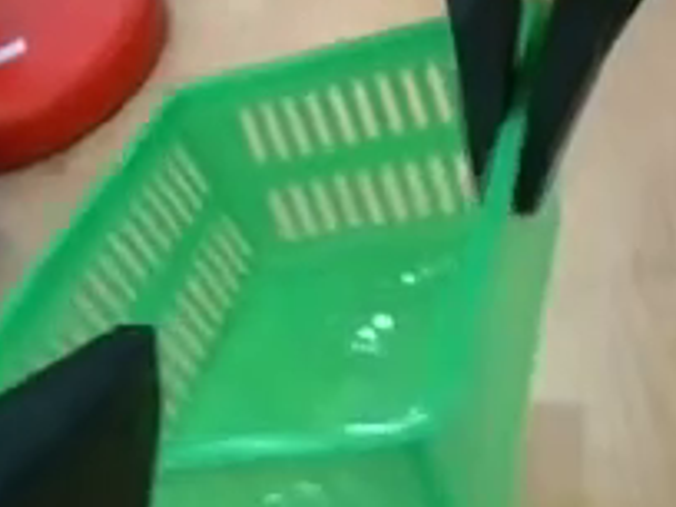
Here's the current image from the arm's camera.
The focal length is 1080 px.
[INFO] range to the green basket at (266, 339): 29 cm.
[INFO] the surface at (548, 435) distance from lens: 34 cm.
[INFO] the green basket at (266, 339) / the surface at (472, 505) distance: 12 cm.
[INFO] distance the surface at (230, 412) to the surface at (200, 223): 5 cm.
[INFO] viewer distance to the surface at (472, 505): 18 cm.
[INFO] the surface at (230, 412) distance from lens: 28 cm.
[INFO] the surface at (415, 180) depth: 29 cm.
